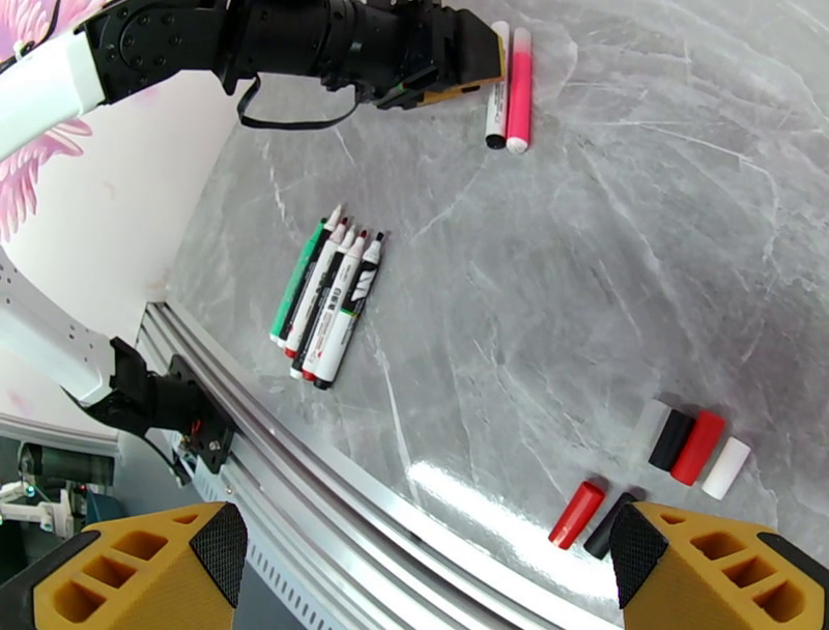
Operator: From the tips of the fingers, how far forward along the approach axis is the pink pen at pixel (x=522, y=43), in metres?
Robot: Roughly 0.321 m.
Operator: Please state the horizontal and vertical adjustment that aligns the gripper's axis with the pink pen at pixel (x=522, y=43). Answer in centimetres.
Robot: Aligning the claw with the pink pen at pixel (x=522, y=43) in the gripper's own frame takes 8.0 cm right and 14.8 cm up.
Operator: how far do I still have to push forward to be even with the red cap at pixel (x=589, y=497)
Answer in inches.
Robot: Close to 3.2 in.
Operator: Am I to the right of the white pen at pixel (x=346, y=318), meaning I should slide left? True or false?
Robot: true
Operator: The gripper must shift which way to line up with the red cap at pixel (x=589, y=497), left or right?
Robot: That's right.
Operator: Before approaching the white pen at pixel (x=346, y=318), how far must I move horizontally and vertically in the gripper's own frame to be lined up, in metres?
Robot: It's 0.064 m left and 0.073 m down in the gripper's frame.
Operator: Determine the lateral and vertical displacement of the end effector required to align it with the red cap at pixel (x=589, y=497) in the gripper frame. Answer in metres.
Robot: In the gripper's own frame, pointing the fingers straight at the red cap at pixel (x=589, y=497) calls for a shift of 0.085 m right and 0.096 m down.
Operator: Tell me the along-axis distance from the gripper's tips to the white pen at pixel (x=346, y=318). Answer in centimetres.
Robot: Close to 24.5 cm.
